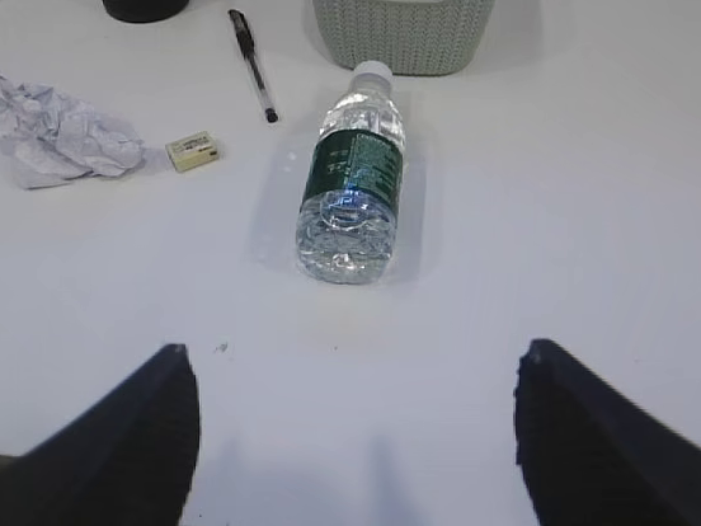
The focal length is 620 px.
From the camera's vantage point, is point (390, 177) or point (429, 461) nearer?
point (429, 461)

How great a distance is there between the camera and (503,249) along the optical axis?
40.9 cm

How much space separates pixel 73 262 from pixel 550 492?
37.2cm

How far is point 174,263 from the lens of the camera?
15.98 inches

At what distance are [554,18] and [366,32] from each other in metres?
0.201

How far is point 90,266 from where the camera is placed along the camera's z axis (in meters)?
0.406

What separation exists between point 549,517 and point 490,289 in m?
0.292

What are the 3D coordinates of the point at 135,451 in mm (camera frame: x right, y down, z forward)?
(-30, 26, 91)

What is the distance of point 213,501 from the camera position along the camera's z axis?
0.322m

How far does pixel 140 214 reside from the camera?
430mm

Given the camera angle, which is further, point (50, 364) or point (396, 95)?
point (396, 95)

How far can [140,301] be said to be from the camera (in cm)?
39.0

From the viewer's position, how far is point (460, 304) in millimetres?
385

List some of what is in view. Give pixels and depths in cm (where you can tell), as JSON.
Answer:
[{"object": "green basket", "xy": [405, 0], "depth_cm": 44.3}, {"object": "small eraser", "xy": [191, 149], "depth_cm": 44.9}, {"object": "water bottle", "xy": [351, 187]}]

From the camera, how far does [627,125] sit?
0.476 meters

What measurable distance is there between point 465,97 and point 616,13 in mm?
192

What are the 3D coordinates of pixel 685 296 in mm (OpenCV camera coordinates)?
(207, 21, 386)

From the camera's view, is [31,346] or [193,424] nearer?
[193,424]
